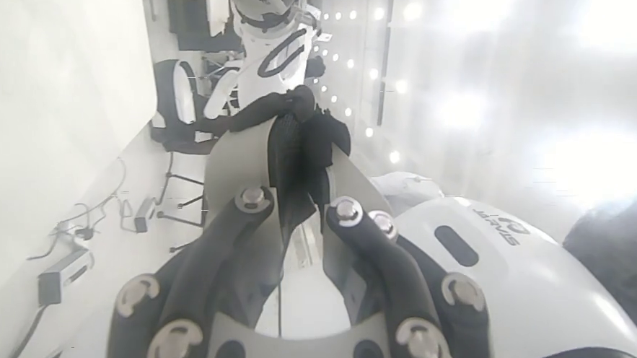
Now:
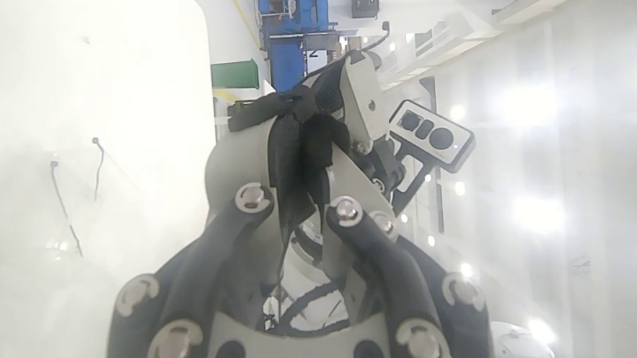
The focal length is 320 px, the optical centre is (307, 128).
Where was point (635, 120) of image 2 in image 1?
[564, 30]
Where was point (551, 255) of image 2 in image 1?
[465, 145]
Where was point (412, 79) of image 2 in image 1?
out of view
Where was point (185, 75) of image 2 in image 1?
out of view
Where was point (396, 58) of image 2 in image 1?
out of view
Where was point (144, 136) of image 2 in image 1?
out of view
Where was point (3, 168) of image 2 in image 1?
out of view
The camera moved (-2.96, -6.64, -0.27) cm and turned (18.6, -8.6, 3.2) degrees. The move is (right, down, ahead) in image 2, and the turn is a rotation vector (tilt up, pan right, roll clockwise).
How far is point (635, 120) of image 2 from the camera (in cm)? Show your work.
Match in image 1: (564, 30)
Lens distortion: small
Without the rotation = (564, 30) rotated by (-18.6, 8.6, -3.2) degrees = (632, 114)
Parallax in y = 114 − 120 = -6 px, too small to triangulate
Depth by eye ≈ 447.1 cm
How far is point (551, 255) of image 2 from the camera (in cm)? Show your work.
Match in image 1: (465, 145)
Lens distortion: small
Without the rotation = (465, 145) rotated by (-18.6, 8.6, -3.2) degrees = (549, 250)
Parallax in y = 250 − 255 = -5 px, too small to triangulate
Depth by eye ≈ 565.2 cm
